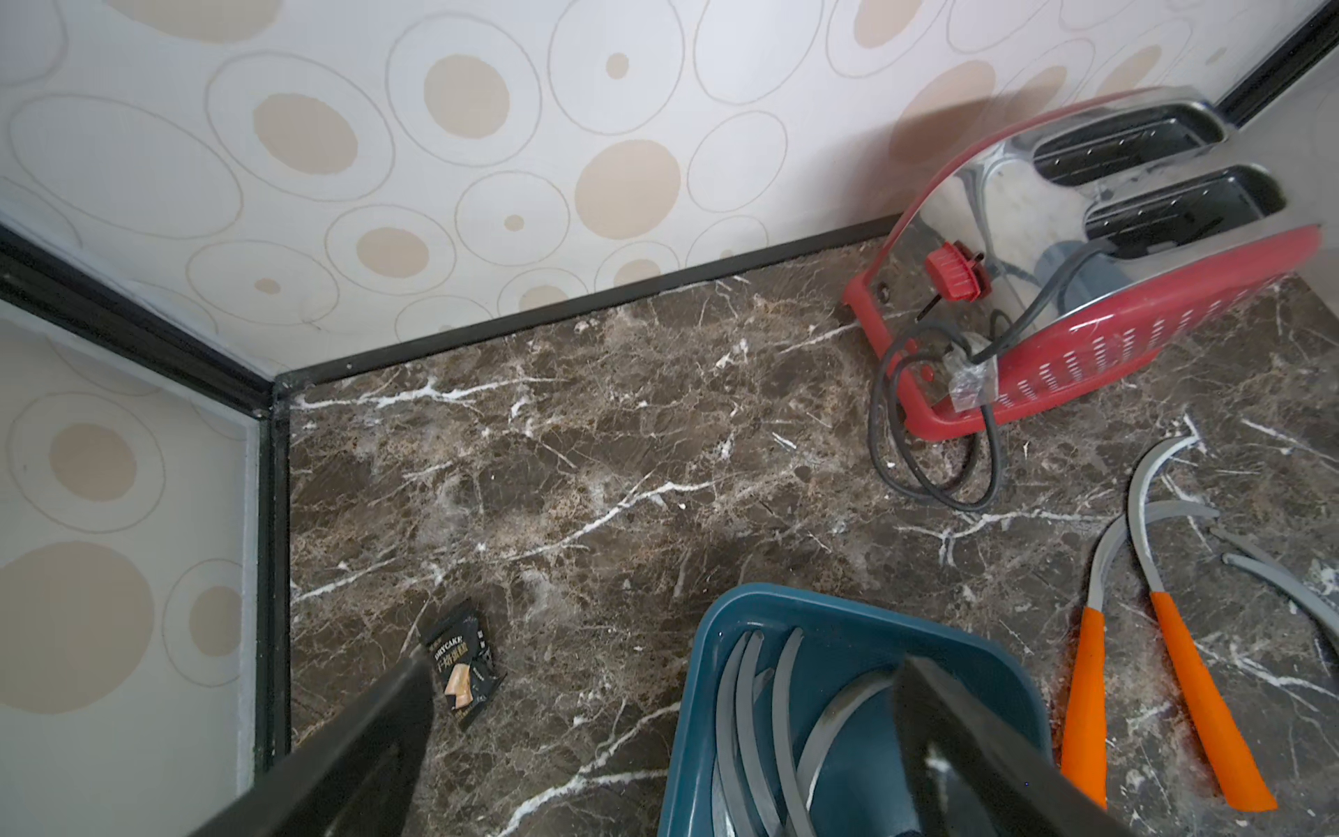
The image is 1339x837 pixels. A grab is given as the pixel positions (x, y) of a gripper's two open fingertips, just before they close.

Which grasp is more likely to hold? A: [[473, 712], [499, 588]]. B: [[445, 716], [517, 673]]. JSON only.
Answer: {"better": "B", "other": "finger_hits_object"}

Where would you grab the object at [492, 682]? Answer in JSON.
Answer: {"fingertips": [[436, 683], [501, 636]]}

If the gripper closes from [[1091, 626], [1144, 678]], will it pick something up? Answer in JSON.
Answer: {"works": false, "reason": "finger_hits_object"}

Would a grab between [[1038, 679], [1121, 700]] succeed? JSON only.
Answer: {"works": true}

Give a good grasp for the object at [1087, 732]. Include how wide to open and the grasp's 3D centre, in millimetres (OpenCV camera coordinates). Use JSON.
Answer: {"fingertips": [[1054, 674], [1106, 698]], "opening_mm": 41, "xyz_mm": [343, 207, 384]}

